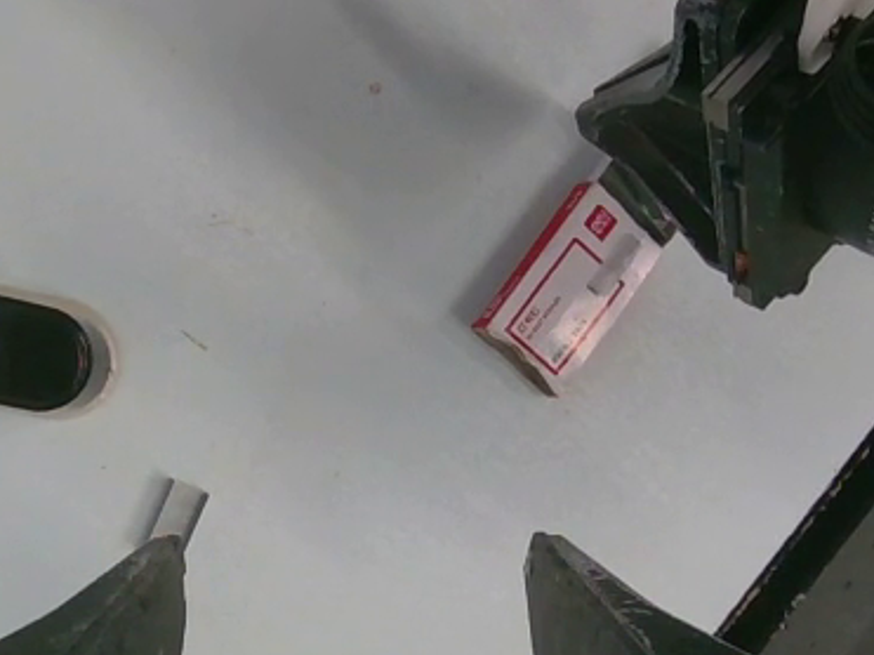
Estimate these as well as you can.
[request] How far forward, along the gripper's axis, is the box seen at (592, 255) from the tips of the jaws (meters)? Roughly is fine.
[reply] 0.18 meters
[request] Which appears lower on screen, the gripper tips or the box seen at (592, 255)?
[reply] The gripper tips
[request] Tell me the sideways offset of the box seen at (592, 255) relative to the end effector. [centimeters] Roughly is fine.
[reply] Right 8 centimeters
